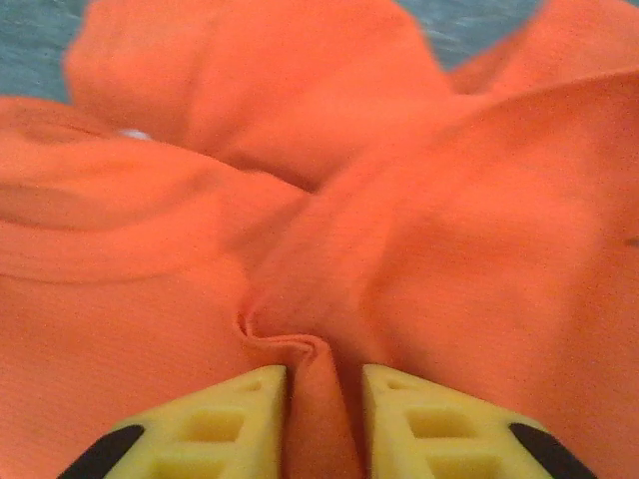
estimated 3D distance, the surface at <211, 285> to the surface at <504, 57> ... 0.138 m
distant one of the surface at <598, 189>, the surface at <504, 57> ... The surface at <504, 57>
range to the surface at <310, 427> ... 0.091 m
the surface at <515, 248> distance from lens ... 0.115 m
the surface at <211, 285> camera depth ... 0.113 m
